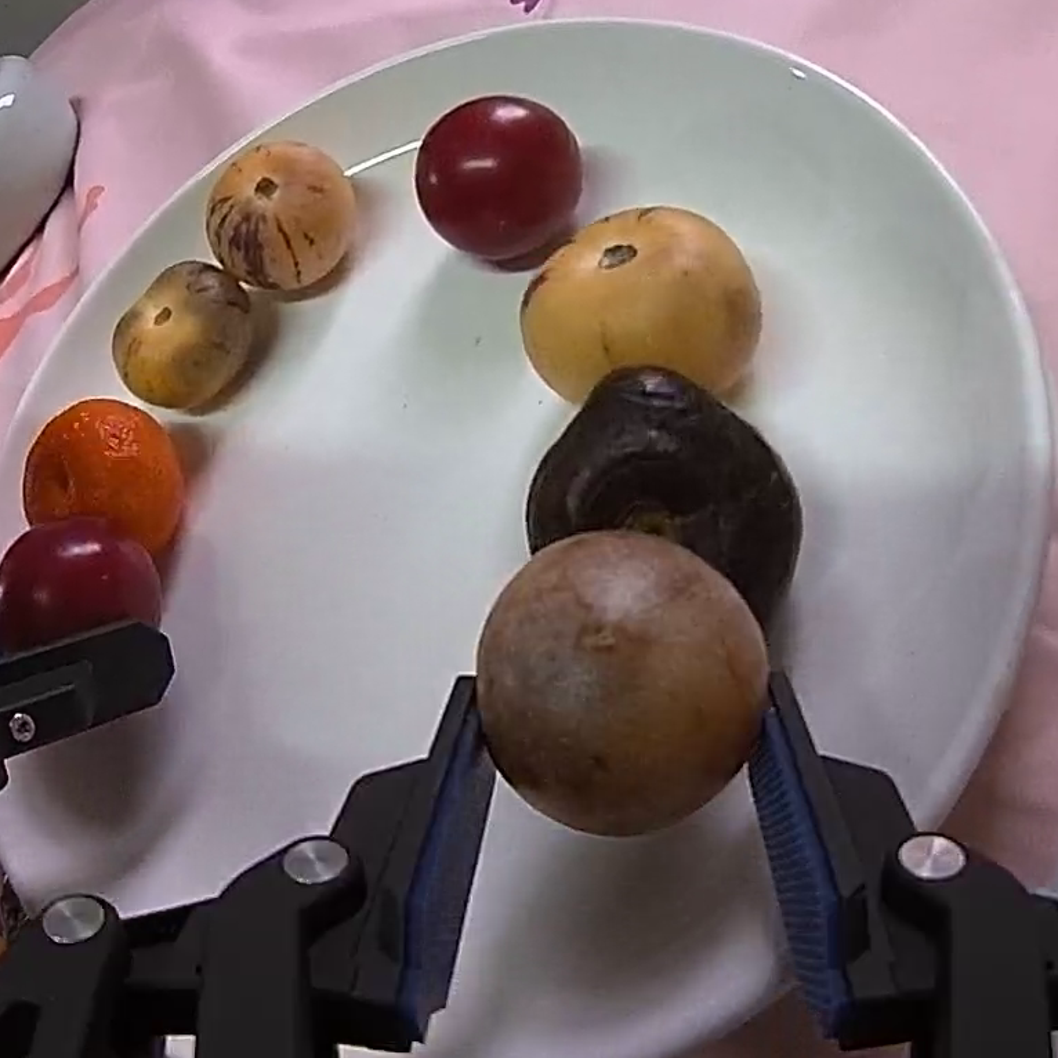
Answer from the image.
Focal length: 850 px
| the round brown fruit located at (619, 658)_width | 3.8 cm |
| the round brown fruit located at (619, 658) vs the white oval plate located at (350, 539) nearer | the round brown fruit |
